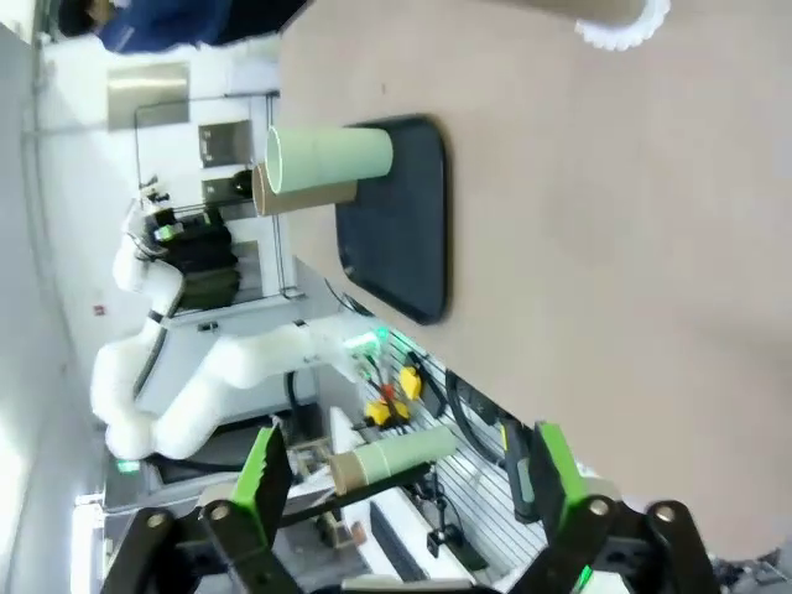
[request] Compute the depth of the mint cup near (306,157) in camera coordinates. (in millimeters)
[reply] Around 516 mm.
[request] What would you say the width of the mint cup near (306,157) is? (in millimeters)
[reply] Around 71 mm across.
